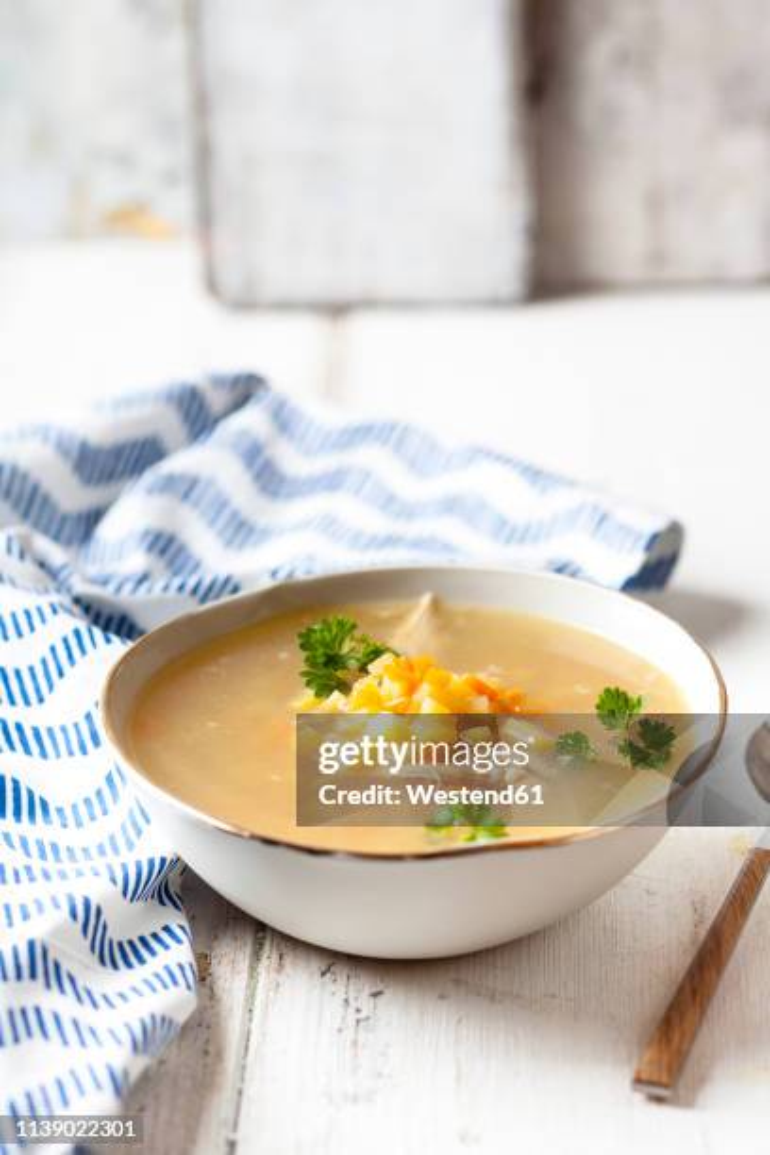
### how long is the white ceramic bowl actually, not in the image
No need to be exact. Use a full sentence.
In real life, the white ceramic bowl is about 6 in long.

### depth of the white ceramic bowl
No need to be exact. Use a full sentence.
The camera is separated from the white ceramic bowl by 27 in.

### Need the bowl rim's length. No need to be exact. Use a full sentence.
The object referred to as the bowl rim is roughly 7 in long.

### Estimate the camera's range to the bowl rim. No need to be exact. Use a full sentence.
The depth of the bowl rim is 27 in.

